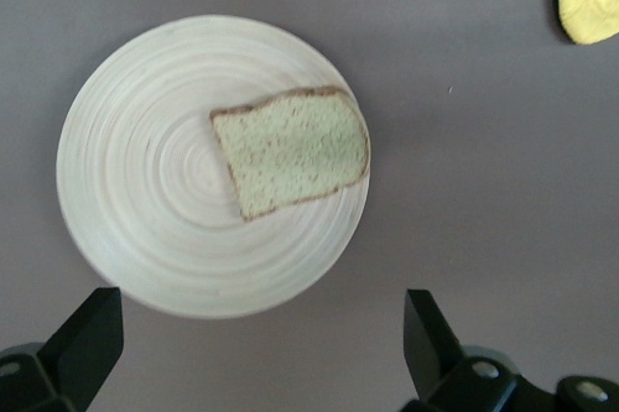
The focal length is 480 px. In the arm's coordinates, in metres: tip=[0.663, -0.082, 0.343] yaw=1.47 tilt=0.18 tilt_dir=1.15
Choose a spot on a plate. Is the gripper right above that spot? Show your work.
Plate: at (141, 182)
Where the gripper would land: (228, 156)
Error right in the picture ≈ -0.086 m
Error up in the picture ≈ -0.025 m
Picture right, in the arm's axes = (cos(yaw), sin(yaw)) = (cos(1.47), sin(1.47)) = (0.101, 0.995)
Picture up, in the arm's axes = (-sin(yaw), cos(yaw)) = (-0.995, 0.101)
Move = error right · picture right + error up · picture up = -0.086 · (0.101, 0.995) + (-0.025) · (-0.995, 0.101) = (0.016, -0.088) m
Goal = tip + move = (0.663, -0.082) + (0.016, -0.088) = (0.679, -0.170) m
Distance to move = √(0.016² + (-0.088)²) = 0.089 m
Lined up (within 0.02 m)? 0.089 ≥ 0.02, so no
